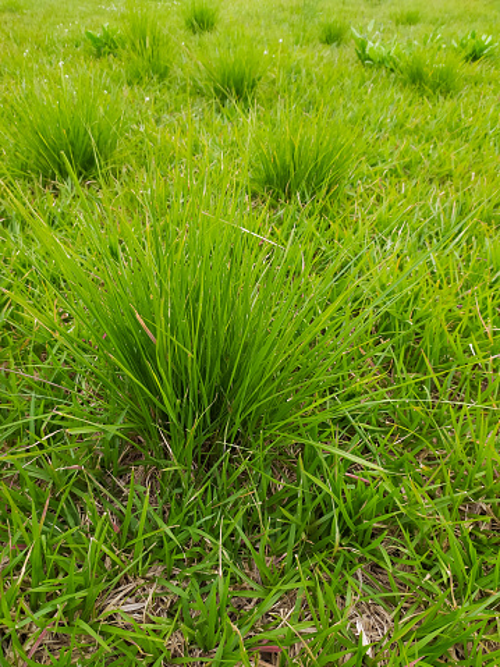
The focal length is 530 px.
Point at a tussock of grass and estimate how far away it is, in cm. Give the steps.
Position in the image: (64, 127)
Edge pixels: (9, 151), (120, 103)
Size in pixels = √((120 - 9)² + (151 - 103)²) = 121 px
Real size ≈ 32.0 cm
Depth = focal length × real size / size in pixels = 530 × 32.0 / 121 = 140.2 cm
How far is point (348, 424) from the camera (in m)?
0.935
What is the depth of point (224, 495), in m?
0.826
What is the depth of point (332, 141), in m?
1.328
